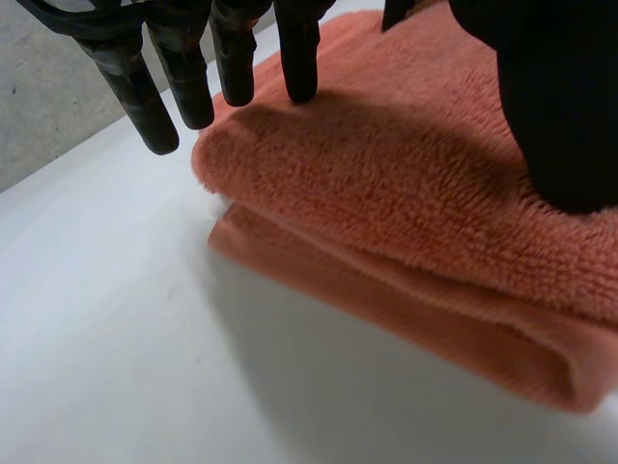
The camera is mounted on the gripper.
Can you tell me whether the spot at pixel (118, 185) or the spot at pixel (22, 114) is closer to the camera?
spot at pixel (118, 185)
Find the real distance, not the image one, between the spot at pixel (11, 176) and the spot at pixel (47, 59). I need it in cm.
18.0
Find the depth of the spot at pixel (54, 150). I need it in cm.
57.5
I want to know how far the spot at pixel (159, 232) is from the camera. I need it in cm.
25.3
